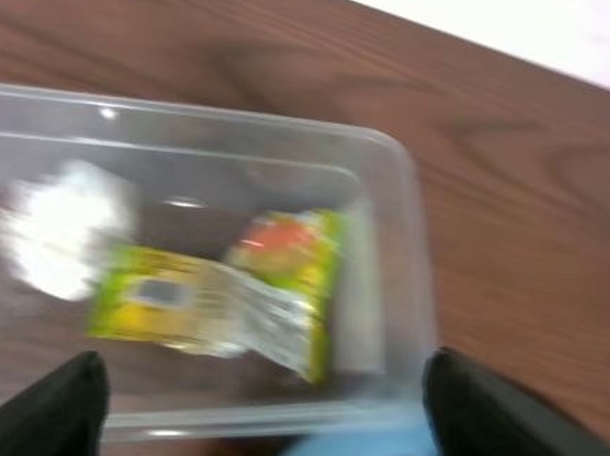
In the real world, how wide is the crumpled white tissue (centimeters)? around 7.2 cm
If I'm looking through this camera, how far away is the yellow-green wrapper (centimeters)? around 25.4 cm
